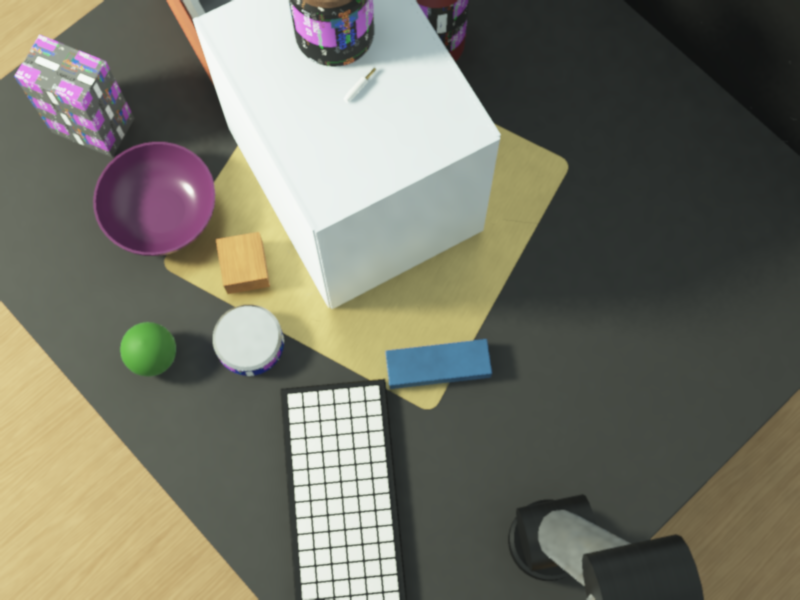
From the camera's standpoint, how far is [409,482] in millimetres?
1386

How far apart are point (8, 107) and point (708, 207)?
941mm

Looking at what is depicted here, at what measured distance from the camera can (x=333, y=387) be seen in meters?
1.406

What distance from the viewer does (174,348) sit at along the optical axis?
1.398 metres

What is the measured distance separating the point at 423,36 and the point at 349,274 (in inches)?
11.55

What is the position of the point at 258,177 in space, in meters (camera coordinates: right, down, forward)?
(-0.183, -0.158, 1.478)

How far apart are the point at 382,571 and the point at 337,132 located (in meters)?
0.511

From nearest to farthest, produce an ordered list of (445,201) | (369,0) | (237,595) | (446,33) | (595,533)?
(595,533), (369,0), (445,201), (446,33), (237,595)

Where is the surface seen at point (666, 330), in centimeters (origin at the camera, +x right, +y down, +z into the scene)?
(33.6, 3.8, 144.2)

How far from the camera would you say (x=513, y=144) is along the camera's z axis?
4.983 ft

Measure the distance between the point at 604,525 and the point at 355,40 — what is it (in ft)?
2.094

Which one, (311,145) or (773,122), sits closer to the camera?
(311,145)

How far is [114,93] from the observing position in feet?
4.739

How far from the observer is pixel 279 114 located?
1.231 m

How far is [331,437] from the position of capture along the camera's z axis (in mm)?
1385

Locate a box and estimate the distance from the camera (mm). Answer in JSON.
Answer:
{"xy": [75, 95], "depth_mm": 1372}

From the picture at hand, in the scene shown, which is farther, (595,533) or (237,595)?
(237,595)

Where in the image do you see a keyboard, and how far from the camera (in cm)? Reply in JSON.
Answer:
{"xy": [342, 492], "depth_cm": 136.8}

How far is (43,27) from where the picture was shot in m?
2.348
